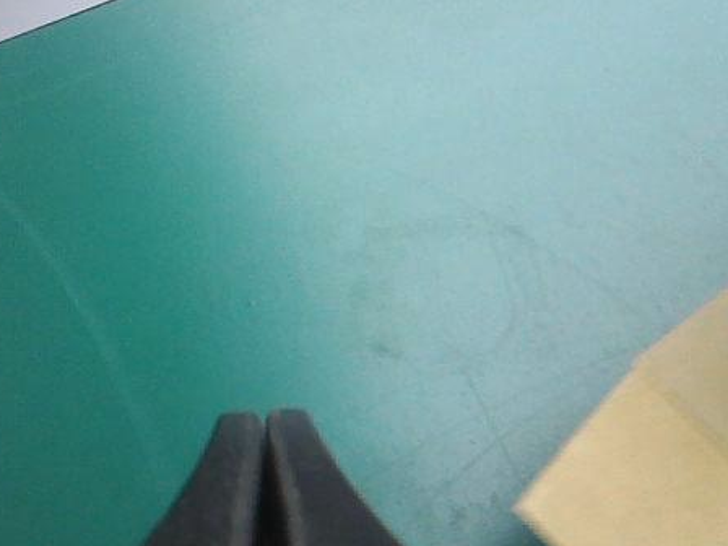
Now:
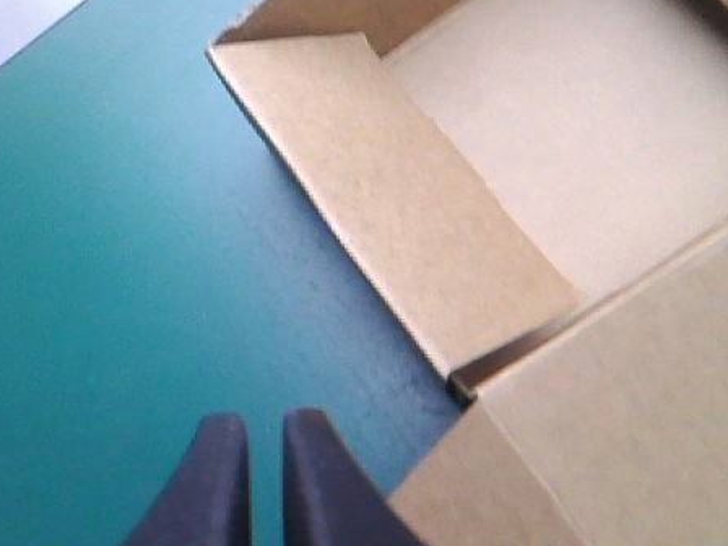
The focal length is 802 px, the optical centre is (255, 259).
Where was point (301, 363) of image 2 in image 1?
[600, 280]
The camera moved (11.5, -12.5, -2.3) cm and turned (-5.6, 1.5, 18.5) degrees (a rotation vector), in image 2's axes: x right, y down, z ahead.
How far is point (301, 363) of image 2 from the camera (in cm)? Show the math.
In image 1: (600, 280)
Lens distortion: small
Without the rotation = (600, 280) rotated by (5.6, -1.5, -18.5) degrees = (555, 96)
Shift in y = 96 - 363 = -267 px
Pixels from centre = 96 - 259 = -163 px
Depth = (focal length * move down - pixels from centre * move ahead) / shift = (802 * (-12.5) - (-163) * (-2.3)) / (-267) = (-10025 - 374.9) / (-267) = -10399.9 / (-267) = 39.0 cm
